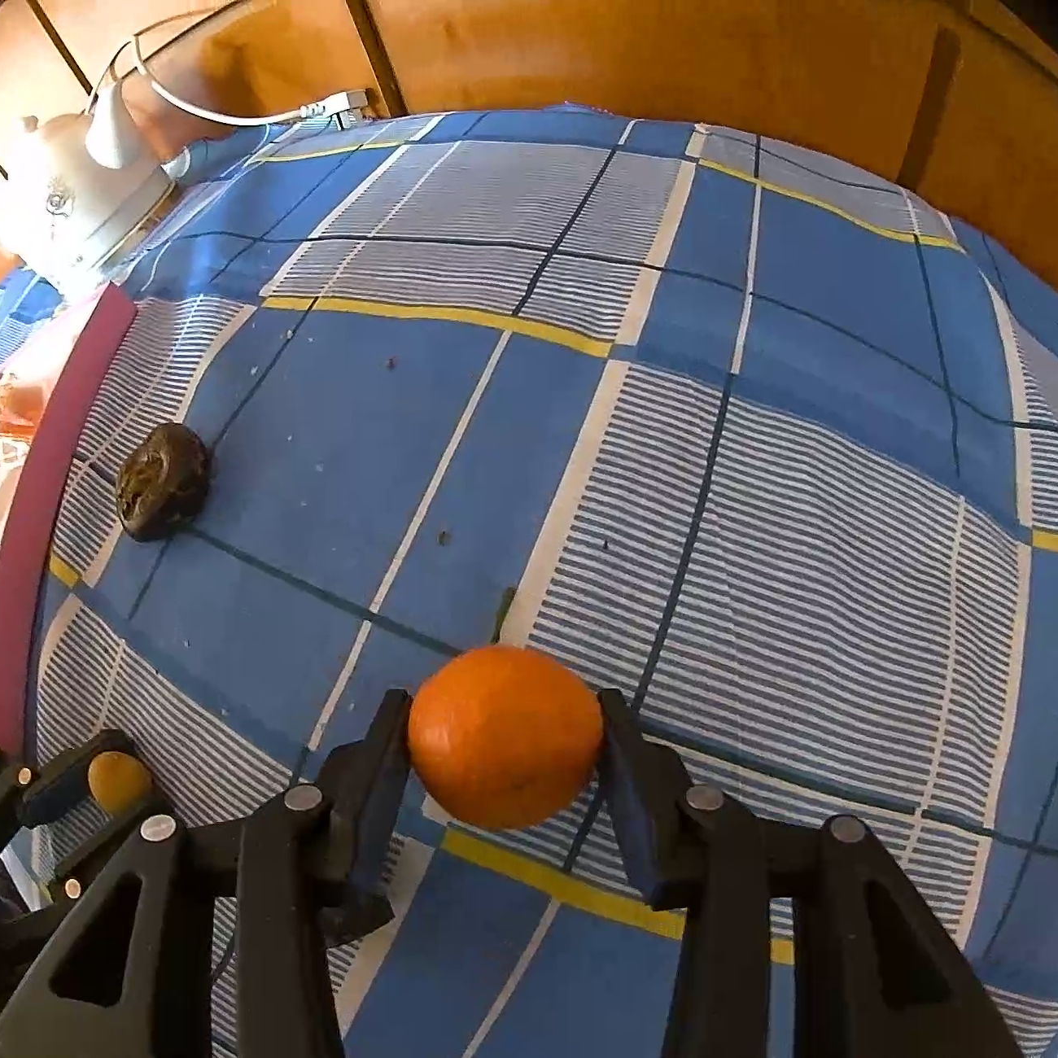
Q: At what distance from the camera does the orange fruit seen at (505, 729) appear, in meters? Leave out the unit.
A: 0.092
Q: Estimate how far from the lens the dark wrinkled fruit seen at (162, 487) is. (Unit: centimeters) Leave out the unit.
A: 14.5
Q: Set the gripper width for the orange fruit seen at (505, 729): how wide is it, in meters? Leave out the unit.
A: 0.040
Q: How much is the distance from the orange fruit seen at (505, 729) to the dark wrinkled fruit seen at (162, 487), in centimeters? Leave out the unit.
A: 14.3
